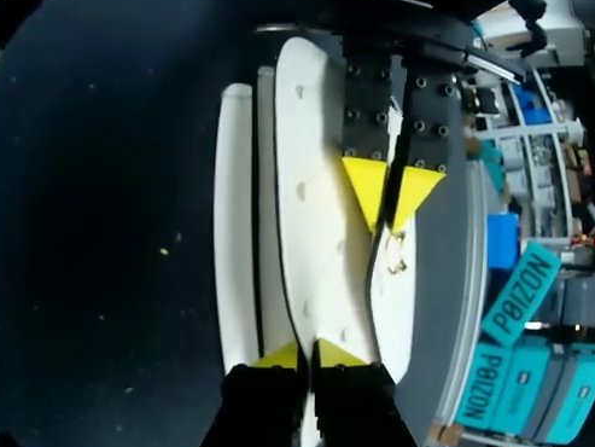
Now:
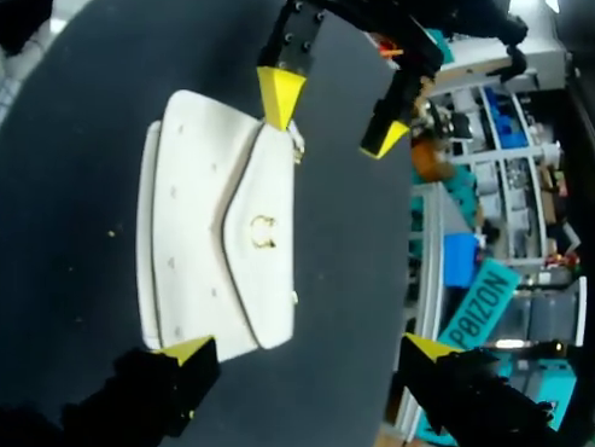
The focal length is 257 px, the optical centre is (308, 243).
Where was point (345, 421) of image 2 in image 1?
[412, 418]
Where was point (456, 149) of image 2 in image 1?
[480, 123]
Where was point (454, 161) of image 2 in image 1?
[479, 136]
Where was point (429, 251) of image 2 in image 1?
[472, 231]
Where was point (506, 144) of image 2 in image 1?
[530, 120]
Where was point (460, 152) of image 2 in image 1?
[484, 127]
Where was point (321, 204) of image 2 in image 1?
hidden
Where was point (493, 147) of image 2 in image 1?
[517, 123]
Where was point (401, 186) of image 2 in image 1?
[459, 166]
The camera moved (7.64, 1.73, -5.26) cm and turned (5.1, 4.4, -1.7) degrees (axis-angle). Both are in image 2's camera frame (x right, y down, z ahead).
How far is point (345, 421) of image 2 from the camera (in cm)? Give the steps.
Match in image 1: (412, 418)
Lens distortion: too large to triangulate
Depth ≈ 37.4 cm
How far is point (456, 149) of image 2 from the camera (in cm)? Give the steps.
Match in image 1: (480, 123)
Lens distortion: too large to triangulate
Depth ≈ 254.4 cm
